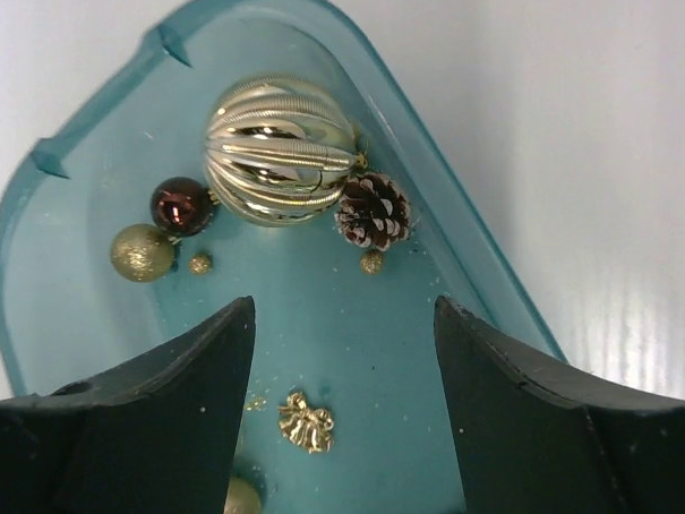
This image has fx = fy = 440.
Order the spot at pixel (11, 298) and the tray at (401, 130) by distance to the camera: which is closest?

Closer: the tray at (401, 130)

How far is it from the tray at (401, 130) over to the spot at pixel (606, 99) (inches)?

It comes to 4.5 in.

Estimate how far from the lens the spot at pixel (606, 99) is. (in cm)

The camera is 20.3 cm from the spot at pixel (606, 99).

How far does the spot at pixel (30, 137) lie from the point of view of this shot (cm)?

36.6 cm, roughly.

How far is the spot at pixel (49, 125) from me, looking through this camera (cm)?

The camera is 35.7 cm from the spot at pixel (49, 125).

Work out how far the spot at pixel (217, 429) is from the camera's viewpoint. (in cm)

It's roughly 10.8 cm from the lens.

